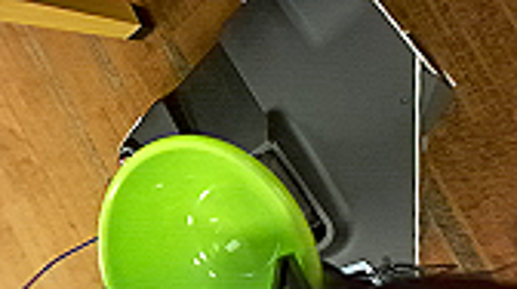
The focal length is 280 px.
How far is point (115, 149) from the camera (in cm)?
110.2
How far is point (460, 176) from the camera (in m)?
0.610
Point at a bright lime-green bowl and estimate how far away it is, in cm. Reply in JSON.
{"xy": [201, 219], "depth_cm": 16.5}
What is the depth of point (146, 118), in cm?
62.8
